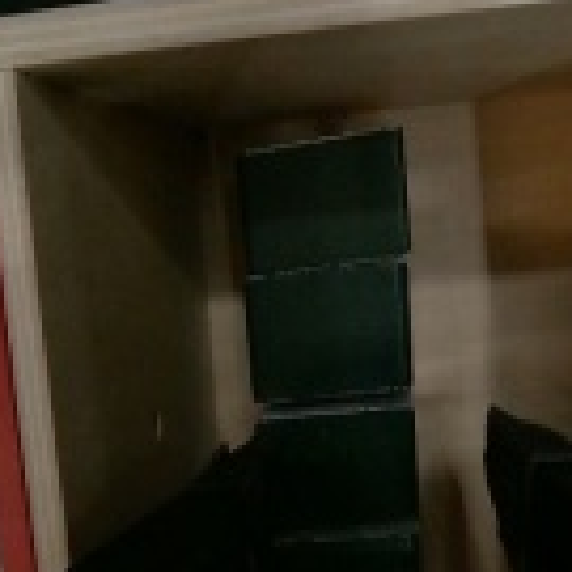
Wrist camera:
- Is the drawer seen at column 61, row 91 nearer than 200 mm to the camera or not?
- yes
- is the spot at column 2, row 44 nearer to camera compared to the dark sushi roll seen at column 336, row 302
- yes
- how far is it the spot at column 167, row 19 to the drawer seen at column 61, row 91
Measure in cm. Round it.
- 3 cm
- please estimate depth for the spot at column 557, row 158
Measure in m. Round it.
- 0.17 m
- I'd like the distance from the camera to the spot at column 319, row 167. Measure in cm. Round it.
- 13 cm
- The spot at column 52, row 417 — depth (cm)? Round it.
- 11 cm
